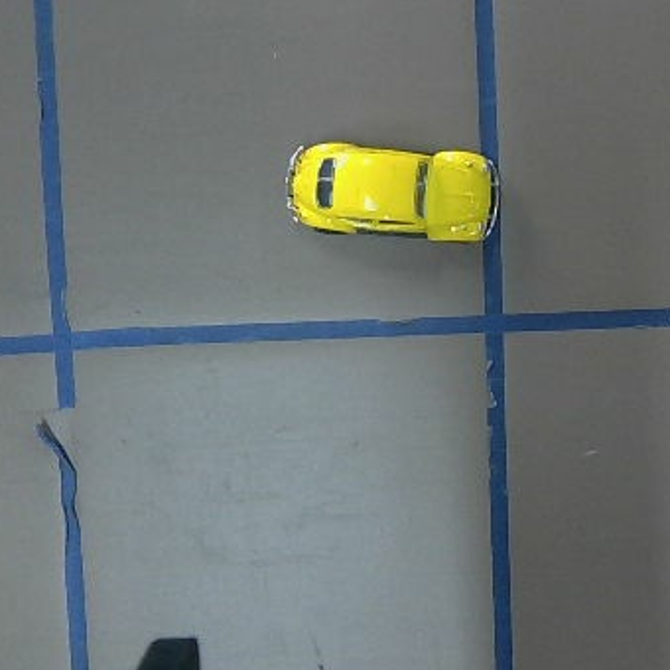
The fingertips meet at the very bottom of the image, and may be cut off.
how far forward along the tool axis is the car relative to the finger tips
Report lengths in inches. Format: JSON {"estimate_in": 12.4}
Before approaching the car, how far must I move horizontally and vertically to be lined up? Report lengths in inches. Format: JSON Positive means right and down. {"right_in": -0.7, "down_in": -3.8}
